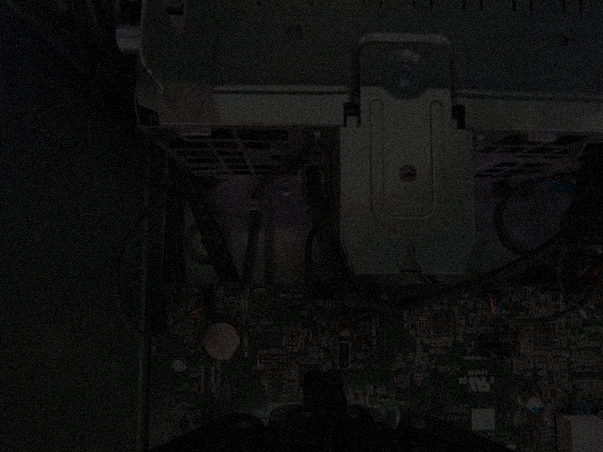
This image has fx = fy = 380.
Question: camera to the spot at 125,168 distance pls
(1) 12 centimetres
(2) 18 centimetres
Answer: (2)

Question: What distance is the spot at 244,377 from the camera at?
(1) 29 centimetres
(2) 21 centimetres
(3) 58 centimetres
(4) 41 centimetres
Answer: (2)

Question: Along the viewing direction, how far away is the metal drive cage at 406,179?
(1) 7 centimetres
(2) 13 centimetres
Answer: (2)

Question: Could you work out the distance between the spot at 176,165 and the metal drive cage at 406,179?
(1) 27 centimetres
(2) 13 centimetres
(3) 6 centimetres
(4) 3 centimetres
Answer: (2)

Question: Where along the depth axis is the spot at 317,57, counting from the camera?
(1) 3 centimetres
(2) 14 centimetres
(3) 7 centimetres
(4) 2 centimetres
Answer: (2)

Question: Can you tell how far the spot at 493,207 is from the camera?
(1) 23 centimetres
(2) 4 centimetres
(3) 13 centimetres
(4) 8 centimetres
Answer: (1)

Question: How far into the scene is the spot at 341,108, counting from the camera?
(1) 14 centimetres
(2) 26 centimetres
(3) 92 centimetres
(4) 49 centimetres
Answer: (1)

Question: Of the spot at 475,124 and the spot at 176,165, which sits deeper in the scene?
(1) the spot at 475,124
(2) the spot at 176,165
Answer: (2)

